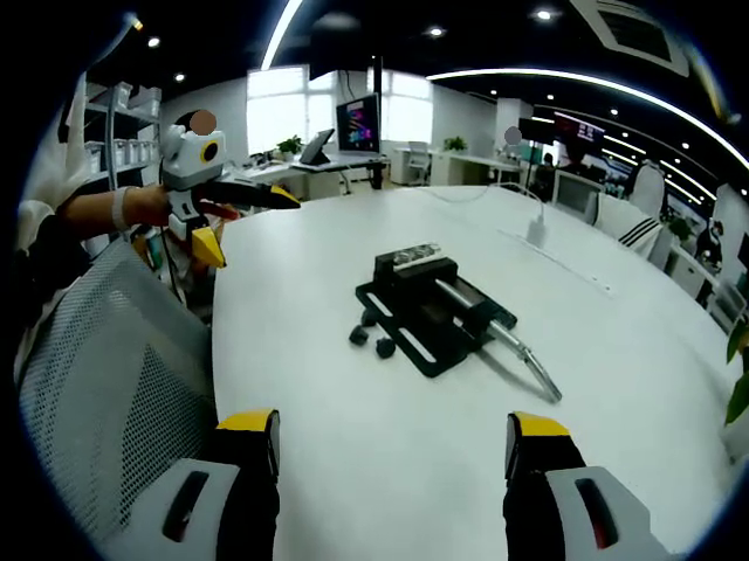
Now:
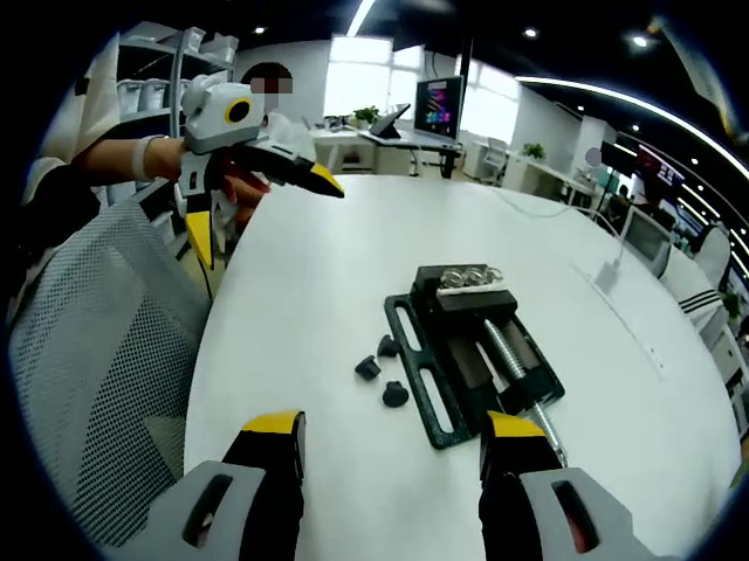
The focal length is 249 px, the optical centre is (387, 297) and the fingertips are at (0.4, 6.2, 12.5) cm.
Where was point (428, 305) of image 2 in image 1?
[389, 281]
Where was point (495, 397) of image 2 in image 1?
[460, 329]
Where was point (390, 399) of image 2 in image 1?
[382, 350]
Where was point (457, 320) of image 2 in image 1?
[414, 284]
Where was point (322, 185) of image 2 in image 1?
[282, 201]
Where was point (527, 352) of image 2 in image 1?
[476, 295]
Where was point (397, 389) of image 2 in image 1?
[385, 342]
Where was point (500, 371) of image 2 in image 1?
[457, 310]
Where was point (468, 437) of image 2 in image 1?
[450, 362]
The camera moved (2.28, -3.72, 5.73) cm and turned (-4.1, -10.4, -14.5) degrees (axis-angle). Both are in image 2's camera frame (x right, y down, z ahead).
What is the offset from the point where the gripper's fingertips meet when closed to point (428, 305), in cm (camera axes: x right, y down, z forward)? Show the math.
Same point in image 1: (389, 281)
Lens distortion: small
Without the rotation = (389, 281) rotated by (4.1, 10.4, 14.5) degrees = (441, 269)
Shift in y = 269 - 305 = -36 px
Pixels from centre = 269 - 297 = -28 px
Depth = (focal length * move down - pixels from centre * move ahead) / shift = (249 * (-3.72) - (-28) * 5.73) / (-36) = (-926.28 - (-160.44)) / (-36) = -765.84 / (-36) = 21.3 cm
Right of the camera = (x - centre x) * depth / focal length = (428 - 387) * 21.3 / 249 = 3.5 cm
Down from the camera = (y - centre y) * depth / focal length = (305 - 297) * 21.3 / 249 = 0.7 cm
Offset = (right, down, depth) - fingertips = (3.5, 0.7, 21.3) - (0.4, 6.2, 12.5) = (3.1, -5.5, 8.8) cm
If I closed now, would that point be between the fingertips? no
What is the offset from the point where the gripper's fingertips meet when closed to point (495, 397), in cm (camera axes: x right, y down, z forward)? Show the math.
Same point in image 1: (460, 329)
Lens distortion: too large to triangulate
Estimated depth ≈ 15.2 cm
Right of the camera ≈ 7.5 cm
Down from the camera ≈ 7.0 cm
Offset = (right, down, depth) - fingertips = (7.5, 7.0, 15.2) - (0.4, 6.2, 12.5) = (7.1, 0.8, 2.7) cm
If I closed now, would that point be between the fingertips? no
